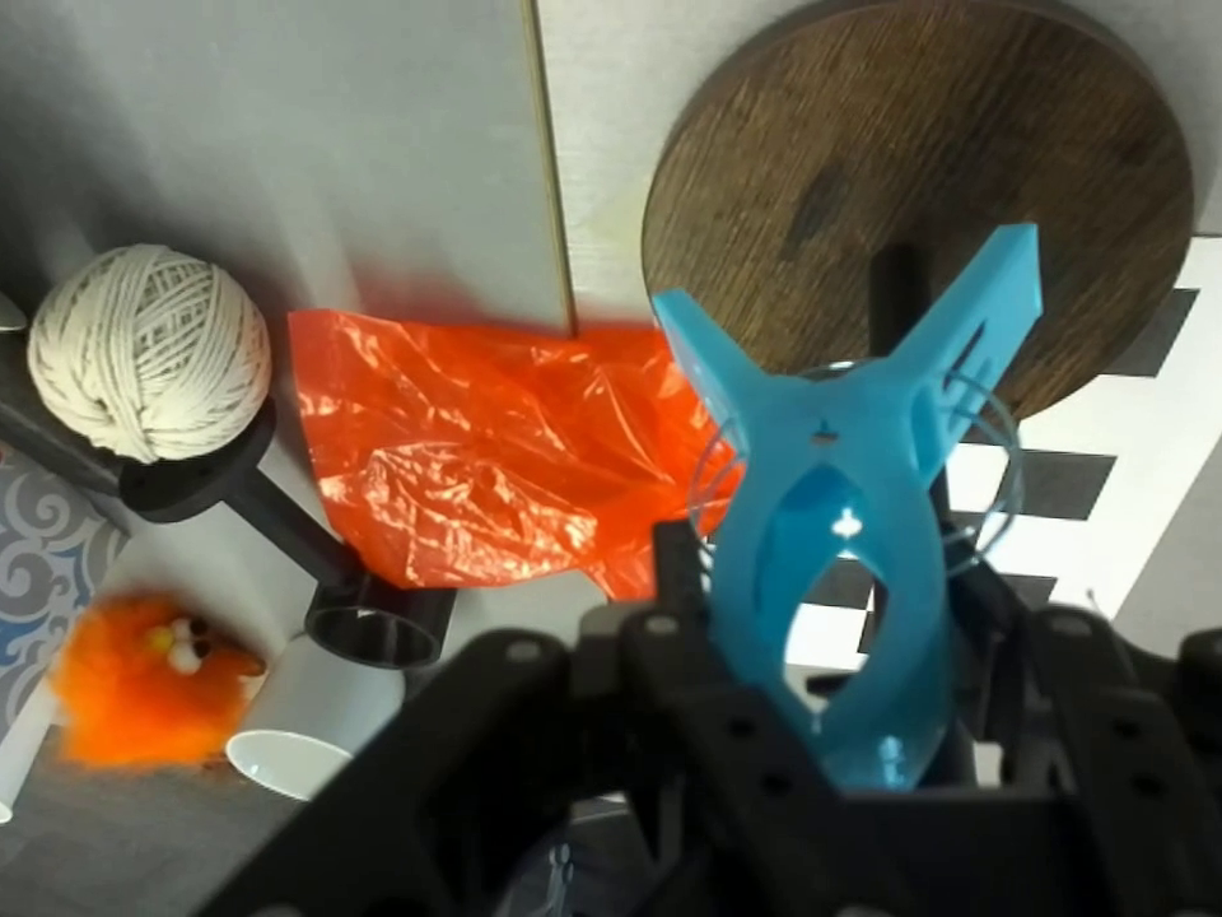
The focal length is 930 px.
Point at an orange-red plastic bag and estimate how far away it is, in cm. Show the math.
Pixel: (507, 443)
Opposite edges: (309, 446), (696, 466)
Size in the image = sqrt((696 - 309)^2 + (466 - 446)^2) = 388 px
Physical size: about 15.8 cm
Depth = focal length * physical size / size in the image = 930 * 15.8 / 388 = 37.9 cm
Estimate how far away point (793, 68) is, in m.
0.265
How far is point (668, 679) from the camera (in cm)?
11.3
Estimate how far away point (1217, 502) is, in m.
0.371
